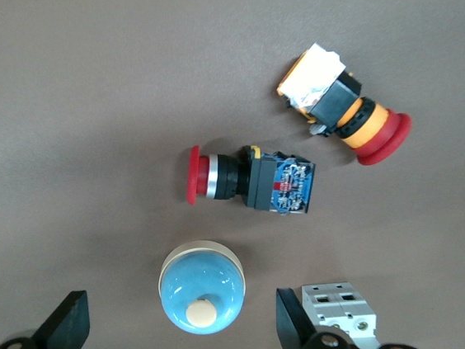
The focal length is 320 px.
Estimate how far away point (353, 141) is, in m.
0.194
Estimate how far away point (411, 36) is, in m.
0.201
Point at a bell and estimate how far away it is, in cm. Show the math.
Location: (202, 288)
Opposite edges: (190, 241), (213, 333)
Size in pixels = sqrt((213 - 190)**2 + (333 - 241)**2) = 95 px
Actual size ~ 6.3 cm
Distance from the camera = focal length * actual size / size in pixels = 320 * 6.3 / 95 = 21.2 cm
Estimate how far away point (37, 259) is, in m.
0.244
